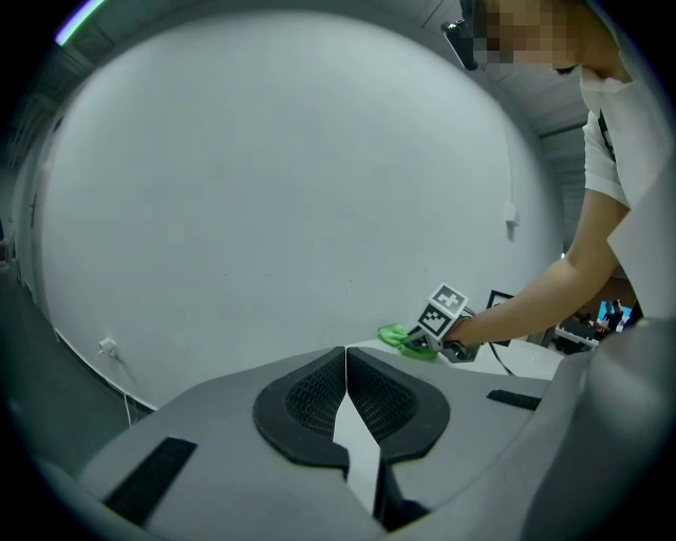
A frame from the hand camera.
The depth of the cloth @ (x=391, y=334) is 0.410 metres.
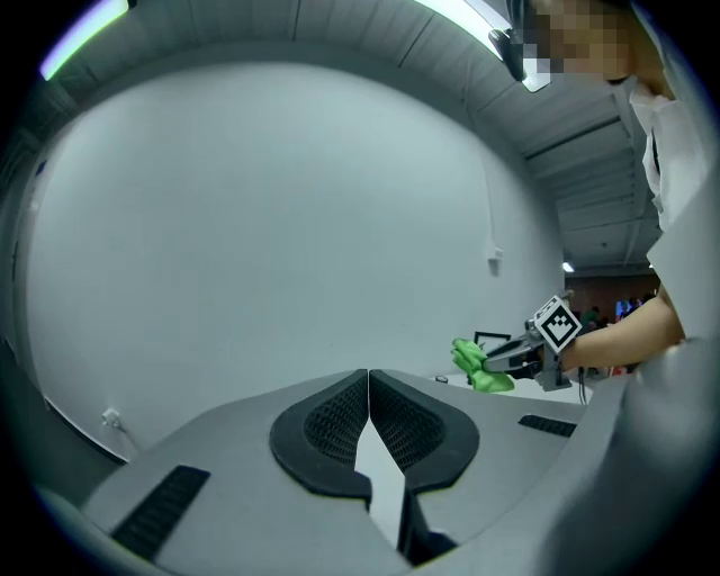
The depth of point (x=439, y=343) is 0.632 metres.
